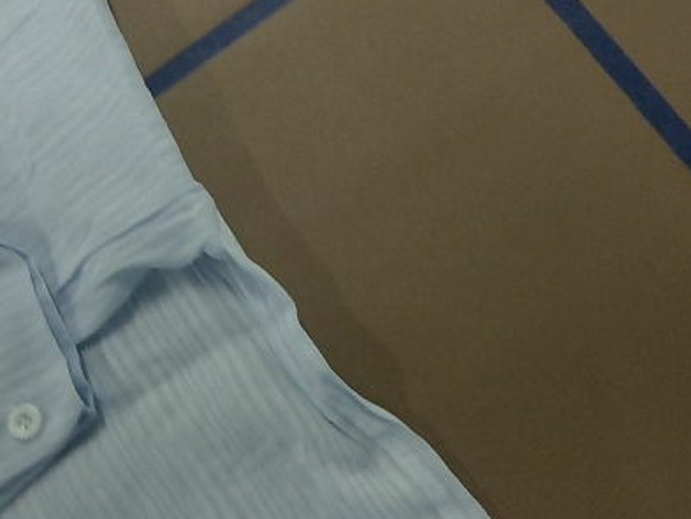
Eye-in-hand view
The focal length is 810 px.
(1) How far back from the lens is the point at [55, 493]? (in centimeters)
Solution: About 29.5 centimeters.
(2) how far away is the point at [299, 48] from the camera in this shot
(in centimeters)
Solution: About 31.5 centimeters.
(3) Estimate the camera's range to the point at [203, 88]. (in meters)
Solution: About 0.316 meters.
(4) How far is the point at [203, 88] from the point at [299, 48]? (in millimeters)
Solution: About 41 millimeters.
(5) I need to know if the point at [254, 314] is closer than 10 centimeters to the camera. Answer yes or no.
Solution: No.
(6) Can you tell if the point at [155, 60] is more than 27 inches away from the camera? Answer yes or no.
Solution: No.
